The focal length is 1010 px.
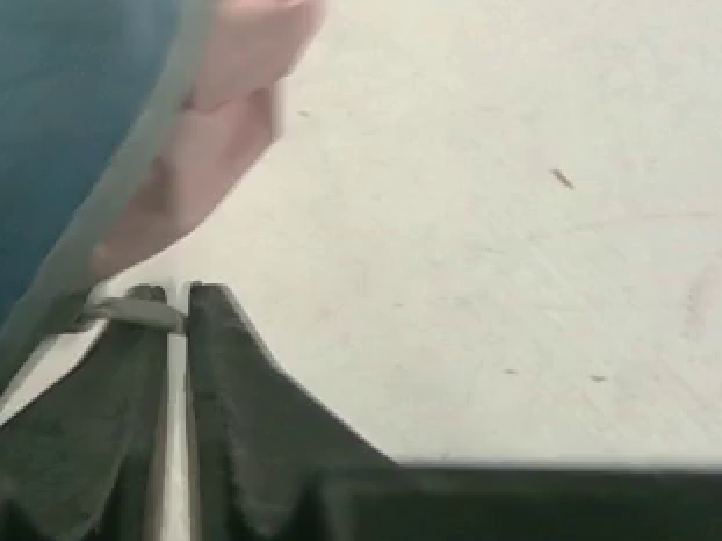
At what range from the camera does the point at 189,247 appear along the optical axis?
445 mm

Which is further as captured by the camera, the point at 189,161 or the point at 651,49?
the point at 651,49

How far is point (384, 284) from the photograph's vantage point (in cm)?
44.2

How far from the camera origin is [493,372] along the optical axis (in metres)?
0.423

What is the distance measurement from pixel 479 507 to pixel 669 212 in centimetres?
45.8

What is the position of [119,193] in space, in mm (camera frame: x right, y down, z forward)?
(-24, -8, 98)

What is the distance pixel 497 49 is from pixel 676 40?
9.0 centimetres

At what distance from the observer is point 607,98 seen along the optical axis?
1.667 feet

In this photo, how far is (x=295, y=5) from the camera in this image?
10.9cm

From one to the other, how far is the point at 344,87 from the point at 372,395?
16.7 centimetres

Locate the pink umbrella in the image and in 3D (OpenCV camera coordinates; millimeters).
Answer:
(244, 70), at (-13, -22, 107)

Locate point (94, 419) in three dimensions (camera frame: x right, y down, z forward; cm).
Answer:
(-2.4, 1.4, 9.0)

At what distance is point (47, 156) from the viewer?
0.094m

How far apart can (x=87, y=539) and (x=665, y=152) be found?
0.462 meters

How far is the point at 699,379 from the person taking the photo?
16.86 inches

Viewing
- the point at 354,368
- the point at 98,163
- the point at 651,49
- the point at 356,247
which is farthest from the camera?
the point at 651,49

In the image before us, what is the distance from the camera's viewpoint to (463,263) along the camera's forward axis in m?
0.451

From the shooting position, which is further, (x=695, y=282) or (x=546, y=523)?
(x=695, y=282)
